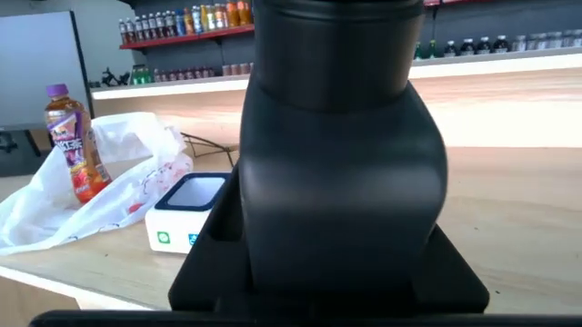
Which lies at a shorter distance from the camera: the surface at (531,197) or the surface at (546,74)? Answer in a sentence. The nearer one is the surface at (531,197).
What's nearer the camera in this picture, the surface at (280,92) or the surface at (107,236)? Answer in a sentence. The surface at (280,92) is in front.
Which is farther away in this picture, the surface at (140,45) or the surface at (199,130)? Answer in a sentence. The surface at (140,45) is deeper.
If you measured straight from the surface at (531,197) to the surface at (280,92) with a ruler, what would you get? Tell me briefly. Looks like 497 mm.
